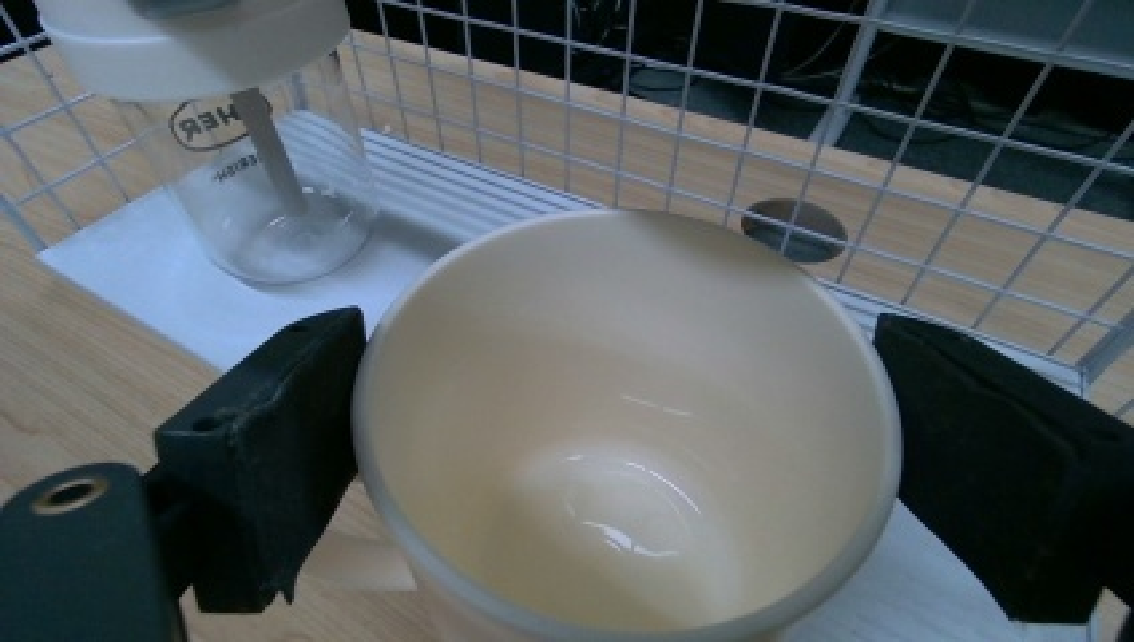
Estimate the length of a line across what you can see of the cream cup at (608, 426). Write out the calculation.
True size ≈ 7.7 cm
Opposite edges: (354, 426), (897, 426)
Size in pixels = 897 − 354 = 543 px
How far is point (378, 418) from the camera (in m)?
0.087
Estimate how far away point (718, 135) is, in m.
0.335
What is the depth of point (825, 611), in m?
0.150
